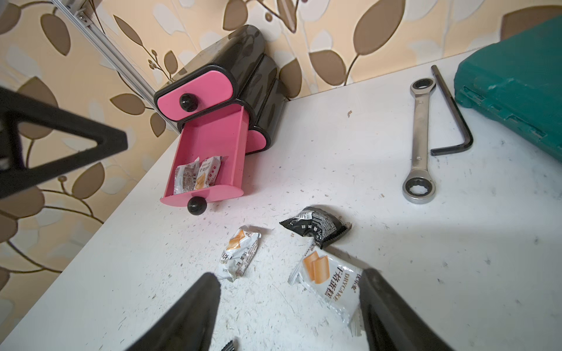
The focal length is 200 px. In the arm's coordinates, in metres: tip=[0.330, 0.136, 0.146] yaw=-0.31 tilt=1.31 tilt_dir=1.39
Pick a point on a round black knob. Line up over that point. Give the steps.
Round black knob: at (188, 99)
Spot straight below the gripper: (351, 338)
Gap right in the picture ≈ -0.183 m
Gap up in the picture ≈ 0.304 m
Picture right, in the arm's axes = (cos(yaw), sin(yaw)) = (cos(-0.31), sin(-0.31)) = (0.952, -0.305)
Picture up, in the arm's axes = (-sin(yaw), cos(yaw)) = (0.305, 0.952)
Move = gap right × picture right + gap up × picture up = -0.183 × (0.952, -0.305) + 0.304 × (0.305, 0.952) = (-0.081, 0.345) m
Target = tip + move = (0.330, 0.136) + (-0.081, 0.345) = (0.249, 0.481) m
Length of the move = √((-0.081)² + 0.345²) = 0.354 m
Lined up already (within 0.02 m)? 0.354 ≥ 0.02, so no
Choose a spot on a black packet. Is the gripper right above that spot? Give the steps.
Black packet: at (315, 223)
Spot straight below the gripper: (351, 338)
Gap right in the picture ≈ -0.014 m
Gap up in the picture ≈ 0.103 m
Picture right, in the arm's axes = (cos(yaw), sin(yaw)) = (cos(-0.31), sin(-0.31)) = (0.952, -0.305)
Picture up, in the arm's axes = (-sin(yaw), cos(yaw)) = (0.305, 0.952)
Move = gap right × picture right + gap up × picture up = -0.014 × (0.952, -0.305) + 0.103 × (0.305, 0.952) = (0.018, 0.102) m
Target = tip + move = (0.330, 0.136) + (0.018, 0.102) = (0.348, 0.238) m
Length of the move = √(0.018² + 0.102²) = 0.104 m
Lined up (within 0.02 m)? 0.104 ≥ 0.02, so no
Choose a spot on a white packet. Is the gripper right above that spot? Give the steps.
White packet: at (238, 252)
Spot straight below the gripper: (351, 338)
Gap right in the picture ≈ -0.135 m
Gap up in the picture ≈ 0.096 m
Picture right, in the arm's axes = (cos(yaw), sin(yaw)) = (cos(-0.31), sin(-0.31)) = (0.952, -0.305)
Picture up, in the arm's axes = (-sin(yaw), cos(yaw)) = (0.305, 0.952)
Move = gap right × picture right + gap up × picture up = -0.135 × (0.952, -0.305) + 0.096 × (0.305, 0.952) = (-0.099, 0.133) m
Target = tip + move = (0.330, 0.136) + (-0.099, 0.133) = (0.231, 0.269) m
Length of the move = √((-0.099)² + 0.133²) = 0.166 m
Lined up (within 0.02 m)? 0.166 ≥ 0.02, so no
